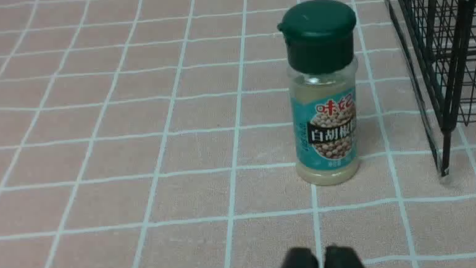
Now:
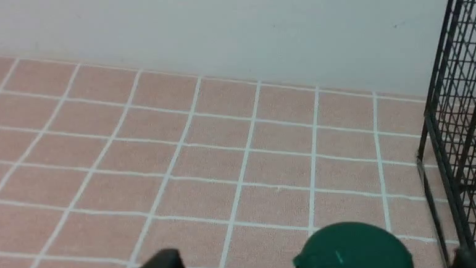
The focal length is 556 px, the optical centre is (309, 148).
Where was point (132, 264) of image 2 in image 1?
[174, 98]
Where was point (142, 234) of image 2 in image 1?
[177, 80]
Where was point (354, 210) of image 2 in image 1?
hidden
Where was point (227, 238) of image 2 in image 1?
[240, 72]
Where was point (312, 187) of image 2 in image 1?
hidden
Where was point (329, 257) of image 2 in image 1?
[299, 18]
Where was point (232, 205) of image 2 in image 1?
[240, 52]
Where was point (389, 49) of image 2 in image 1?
out of view
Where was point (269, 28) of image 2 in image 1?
out of view
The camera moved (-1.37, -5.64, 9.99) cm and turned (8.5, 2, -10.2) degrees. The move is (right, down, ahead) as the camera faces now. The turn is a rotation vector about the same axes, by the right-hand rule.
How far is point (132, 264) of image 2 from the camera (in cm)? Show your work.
Same point in image 1: (174, 98)
Lens distortion: small
Without the rotation = (174, 98) rotated by (-8.5, -2, 10.2) degrees = (158, 155)
Parallax in y = 155 − 264 = -109 px
Pixels from centre = 155 − 148 = 7 px
Depth = (focal length × move down − pixels from centre × move ahead) / parallax = (556 × (-5.64) − 7 × 9.99) / (-109) = (-3135.84 − 69.93) / (-109) = -3205.77 / (-109) = 29.4 cm
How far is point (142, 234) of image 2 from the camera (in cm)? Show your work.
Same point in image 1: (177, 80)
Lens distortion: small
Without the rotation = (177, 80) rotated by (-8.5, -2, 10.2) degrees = (165, 138)
Parallax in y = 138 − 234 = -96 px
Pixels from centre = 138 − 148 = -10 px
Depth = (focal length × move down − pixels from centre × move ahead) / parallax = (556 × (-5.64) − (-10) × 9.99) / (-96) = (-3135.84 − (-99.9)) / (-96) = -3035.94 / (-96) = 31.6 cm
